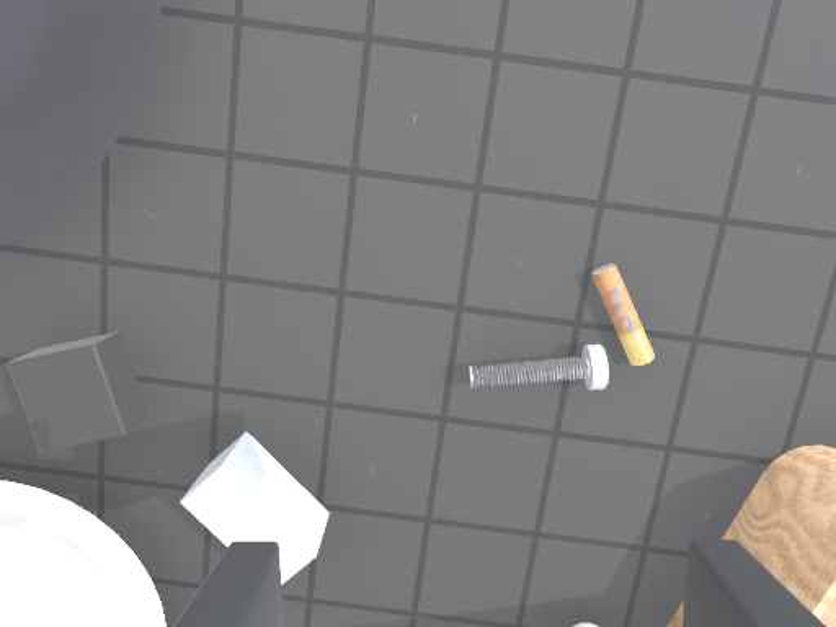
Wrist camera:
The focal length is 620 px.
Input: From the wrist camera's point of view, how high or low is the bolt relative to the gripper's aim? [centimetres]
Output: 0.3 up
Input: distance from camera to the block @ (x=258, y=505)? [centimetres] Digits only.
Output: 24.9
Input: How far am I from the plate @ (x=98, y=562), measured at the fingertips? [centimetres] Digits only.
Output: 24.4
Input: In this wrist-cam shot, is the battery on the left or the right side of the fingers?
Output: right
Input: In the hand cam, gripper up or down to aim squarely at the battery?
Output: up
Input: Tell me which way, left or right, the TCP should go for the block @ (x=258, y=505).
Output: left
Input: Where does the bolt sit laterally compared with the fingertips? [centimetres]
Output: 4.1 right
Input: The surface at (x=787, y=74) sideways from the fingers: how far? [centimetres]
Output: 13.1 right
